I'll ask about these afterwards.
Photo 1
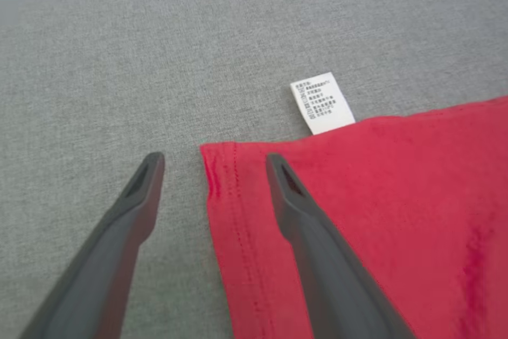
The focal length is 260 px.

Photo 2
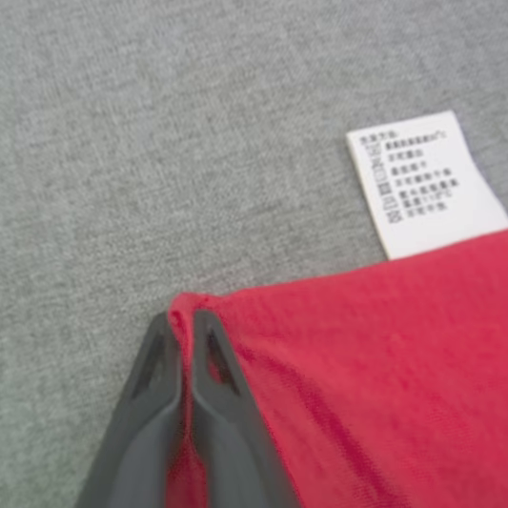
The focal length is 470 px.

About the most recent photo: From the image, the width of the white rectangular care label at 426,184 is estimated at 0.025 m.
